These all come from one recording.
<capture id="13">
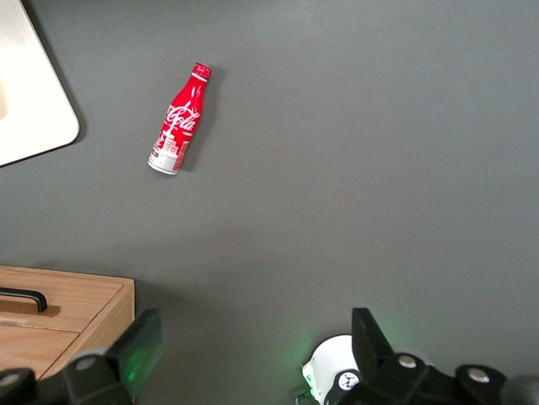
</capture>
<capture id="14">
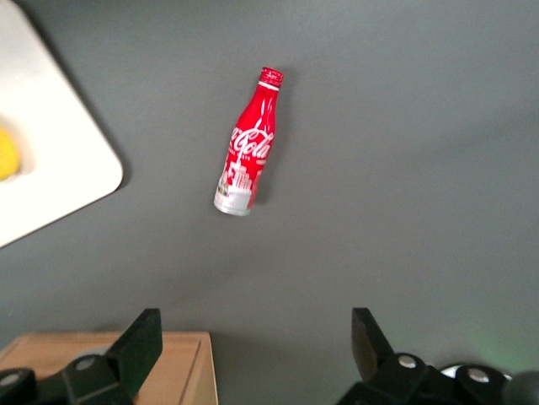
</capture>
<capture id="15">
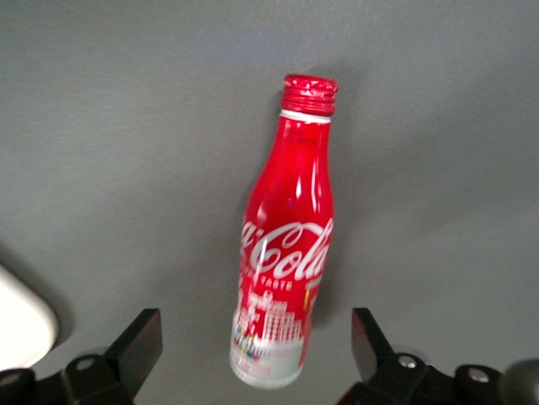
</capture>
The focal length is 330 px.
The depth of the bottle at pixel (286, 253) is 164 millimeters.
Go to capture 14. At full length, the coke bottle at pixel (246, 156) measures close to 185 millimeters.
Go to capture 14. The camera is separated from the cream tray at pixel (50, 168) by 431 millimeters.
